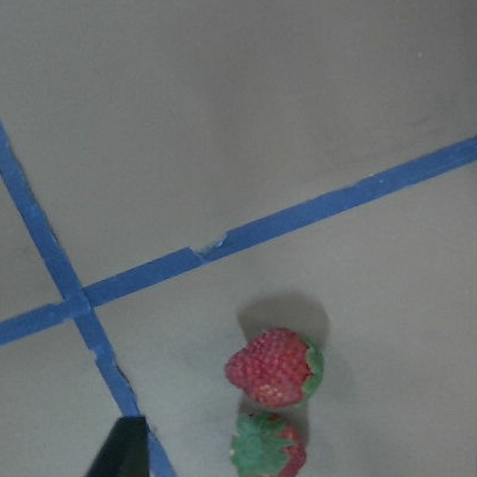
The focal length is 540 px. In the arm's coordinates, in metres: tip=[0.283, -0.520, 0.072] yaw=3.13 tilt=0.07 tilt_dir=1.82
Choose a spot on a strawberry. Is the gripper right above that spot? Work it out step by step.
Strawberry: pixel (279, 367)
Where the gripper would land: (298, 353)
Error right in the image ≈ -0.008 m
Error up in the image ≈ -0.004 m
Image right, in the arm's axes = (cos(yaw), sin(yaw)) = (cos(3.13), sin(3.13)) = (-1.000, 0.012)
Image up, in the arm's axes = (-sin(yaw), cos(yaw)) = (-0.012, -1.000)
Move = error right × image right + error up × image up = -0.008 × (-1.000, 0.012) + (-0.004) × (-0.012, -1.000) = (0.008, 0.004) m
Target = tip + move = (0.283, -0.520) + (0.008, 0.004) = (0.291, -0.516) m
Distance to move = √(0.008² + 0.004²) = 0.009 m
Lined up (within 0.02 m)? 0.009 < 0.02, so yes
